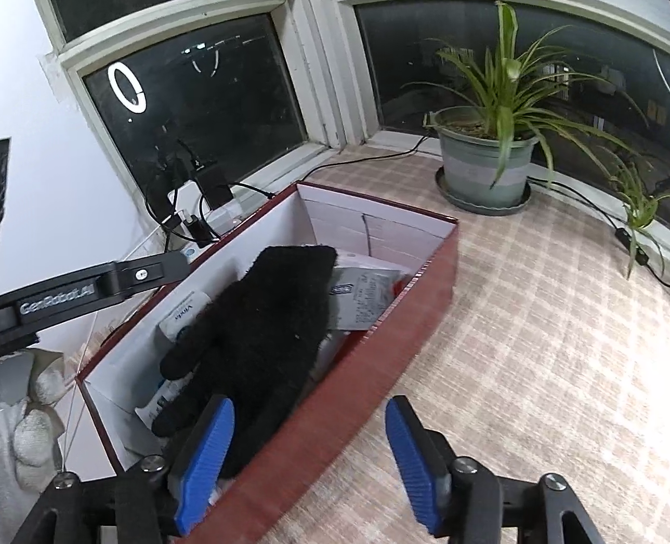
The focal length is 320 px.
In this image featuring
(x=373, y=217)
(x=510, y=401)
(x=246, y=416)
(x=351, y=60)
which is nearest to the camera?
(x=246, y=416)

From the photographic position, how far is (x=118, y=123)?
34.6cm

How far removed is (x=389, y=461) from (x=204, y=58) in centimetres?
59.2

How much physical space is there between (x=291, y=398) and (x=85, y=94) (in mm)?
433

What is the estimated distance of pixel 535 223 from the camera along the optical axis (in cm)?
38.4

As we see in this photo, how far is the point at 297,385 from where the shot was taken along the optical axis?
0.180m

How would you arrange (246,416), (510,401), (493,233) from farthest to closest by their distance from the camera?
(493,233) > (510,401) > (246,416)

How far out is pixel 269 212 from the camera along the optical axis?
329 mm

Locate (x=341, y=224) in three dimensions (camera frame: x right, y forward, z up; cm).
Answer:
(0.8, 35.0, 5.2)

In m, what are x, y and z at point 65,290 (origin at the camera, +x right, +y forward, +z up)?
(-0.108, 0.096, -0.003)

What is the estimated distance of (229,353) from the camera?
0.215 metres

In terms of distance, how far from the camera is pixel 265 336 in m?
0.214

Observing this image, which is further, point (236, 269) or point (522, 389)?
point (236, 269)

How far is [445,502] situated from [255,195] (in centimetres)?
54.7

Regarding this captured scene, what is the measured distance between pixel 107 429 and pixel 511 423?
31.8 cm

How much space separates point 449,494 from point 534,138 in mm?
400

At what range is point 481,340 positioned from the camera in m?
0.278

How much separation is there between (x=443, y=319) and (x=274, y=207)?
207mm

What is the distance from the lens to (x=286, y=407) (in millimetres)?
167

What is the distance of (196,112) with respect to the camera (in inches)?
17.38

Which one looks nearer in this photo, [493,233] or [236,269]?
[236,269]

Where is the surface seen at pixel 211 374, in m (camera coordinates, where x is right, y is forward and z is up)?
(-0.087, 0.206, -0.071)
